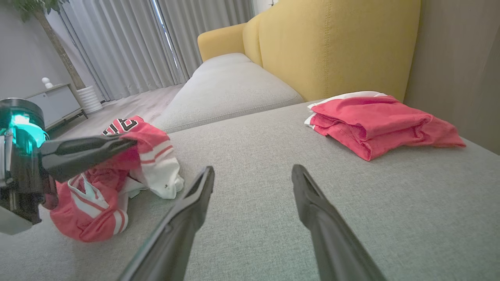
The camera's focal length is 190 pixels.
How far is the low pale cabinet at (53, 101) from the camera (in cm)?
200.6
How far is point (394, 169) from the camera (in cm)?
22.7
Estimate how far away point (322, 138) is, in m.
0.305
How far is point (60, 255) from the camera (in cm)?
20.6
